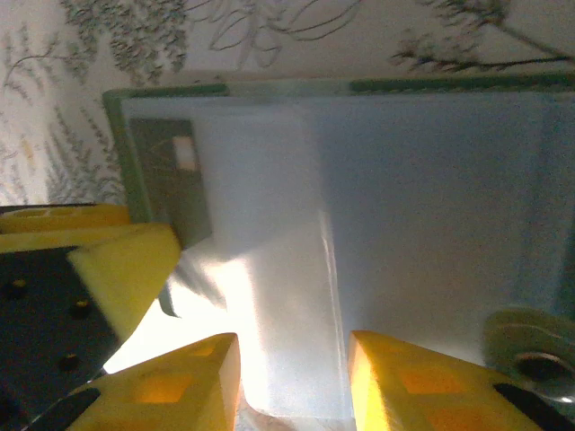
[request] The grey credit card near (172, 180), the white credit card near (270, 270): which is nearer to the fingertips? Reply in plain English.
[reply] The white credit card is closer.
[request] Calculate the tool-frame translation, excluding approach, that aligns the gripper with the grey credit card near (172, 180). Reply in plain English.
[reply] Move the gripper 1.7 inches to the left and 1.2 inches up.
